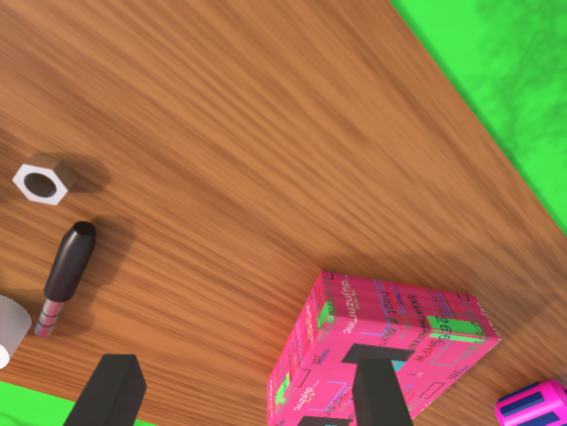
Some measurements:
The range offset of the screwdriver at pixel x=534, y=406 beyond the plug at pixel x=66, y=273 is 76 mm.
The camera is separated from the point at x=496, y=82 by 98 mm.
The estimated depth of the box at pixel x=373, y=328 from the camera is 125 mm.
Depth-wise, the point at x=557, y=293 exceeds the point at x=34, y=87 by 64 mm.
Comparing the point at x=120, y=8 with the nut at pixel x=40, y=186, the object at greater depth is the nut at pixel x=40, y=186.
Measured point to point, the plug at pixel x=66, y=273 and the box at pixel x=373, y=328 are 110 mm apart.
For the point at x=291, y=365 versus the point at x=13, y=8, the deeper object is the point at x=291, y=365.
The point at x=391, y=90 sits 95 mm from the camera.
